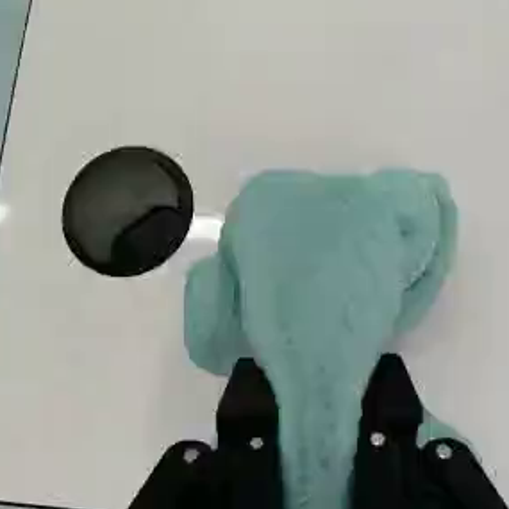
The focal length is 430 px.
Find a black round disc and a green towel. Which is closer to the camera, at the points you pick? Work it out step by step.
Black round disc: at (127, 206), depth ≈ 28.2 cm
Green towel: at (325, 268), depth ≈ 14.9 cm
Depths: 14.9 < 28.2
Closer to the camera: green towel
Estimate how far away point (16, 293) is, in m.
0.279
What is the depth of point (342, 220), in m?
0.156
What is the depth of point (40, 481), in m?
0.257
